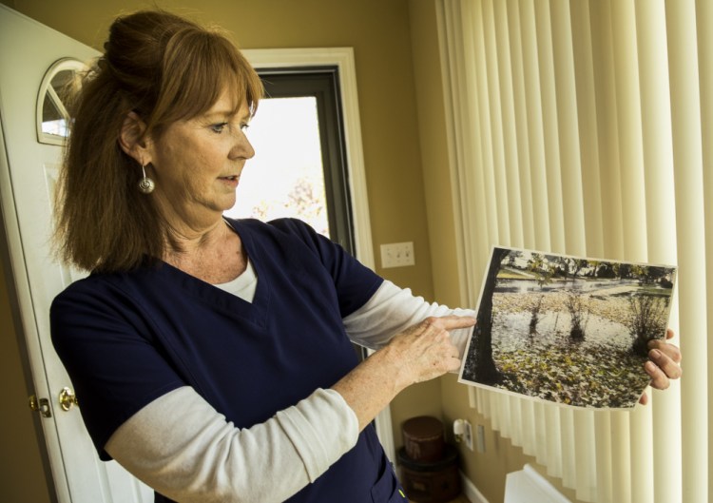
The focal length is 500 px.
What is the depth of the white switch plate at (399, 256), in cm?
257.2
